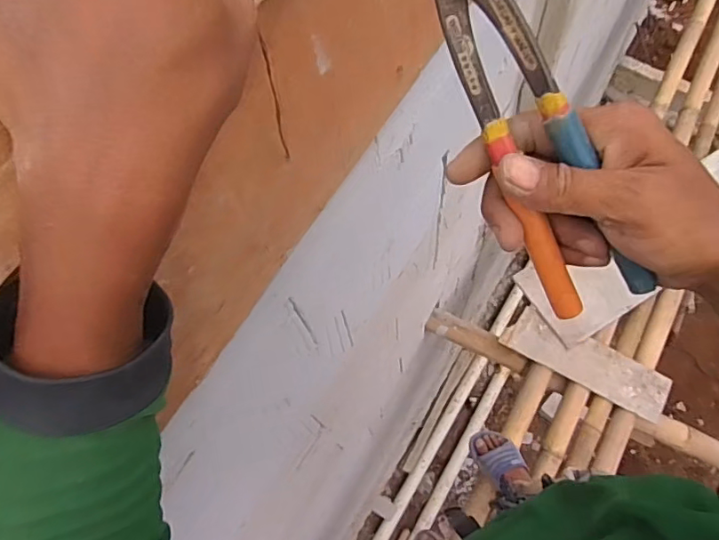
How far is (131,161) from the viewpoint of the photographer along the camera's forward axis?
185 millimetres

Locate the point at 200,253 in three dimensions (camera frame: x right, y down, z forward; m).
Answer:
(-0.113, -0.011, 0.405)

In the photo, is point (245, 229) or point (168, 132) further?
point (245, 229)

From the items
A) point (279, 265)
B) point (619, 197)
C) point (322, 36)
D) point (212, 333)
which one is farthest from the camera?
point (279, 265)

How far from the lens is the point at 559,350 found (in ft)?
5.193

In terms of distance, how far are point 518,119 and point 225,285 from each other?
27.3 centimetres

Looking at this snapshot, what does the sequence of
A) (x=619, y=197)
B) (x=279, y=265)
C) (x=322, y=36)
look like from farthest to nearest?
1. (x=279, y=265)
2. (x=322, y=36)
3. (x=619, y=197)

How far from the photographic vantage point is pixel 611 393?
4.974 feet

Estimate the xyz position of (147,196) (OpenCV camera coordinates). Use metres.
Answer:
(-0.070, -0.024, 0.191)

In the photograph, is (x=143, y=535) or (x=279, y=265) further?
(x=279, y=265)

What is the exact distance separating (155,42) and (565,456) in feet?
5.203

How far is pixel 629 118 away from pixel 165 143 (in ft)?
0.668

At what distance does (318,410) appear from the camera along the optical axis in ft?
3.267

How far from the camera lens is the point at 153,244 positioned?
203 millimetres

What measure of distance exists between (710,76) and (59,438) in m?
2.376

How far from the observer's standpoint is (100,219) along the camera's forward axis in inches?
7.50

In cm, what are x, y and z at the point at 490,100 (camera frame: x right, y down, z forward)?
(6.5, -8.2, 26.3)

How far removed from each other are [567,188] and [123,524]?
278mm

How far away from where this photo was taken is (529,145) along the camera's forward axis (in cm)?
27.7

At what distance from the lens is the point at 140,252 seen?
20.1cm

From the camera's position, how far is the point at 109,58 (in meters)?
0.177

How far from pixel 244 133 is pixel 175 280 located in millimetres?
113

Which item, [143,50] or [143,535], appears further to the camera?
[143,535]
